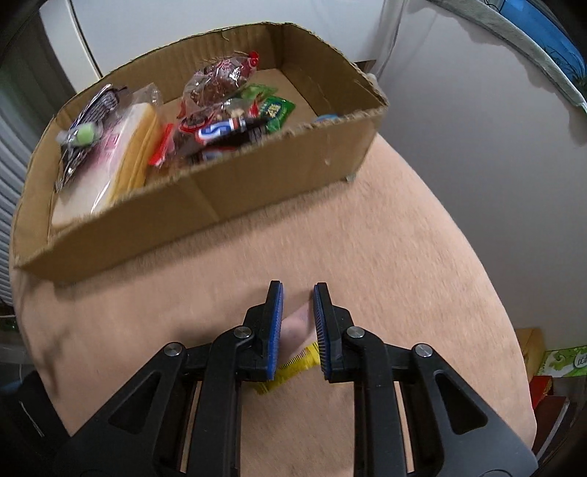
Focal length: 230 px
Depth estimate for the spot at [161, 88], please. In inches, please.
6.4in.
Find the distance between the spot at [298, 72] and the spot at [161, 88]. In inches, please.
5.3in.
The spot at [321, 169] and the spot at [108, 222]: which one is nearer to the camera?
The spot at [108, 222].
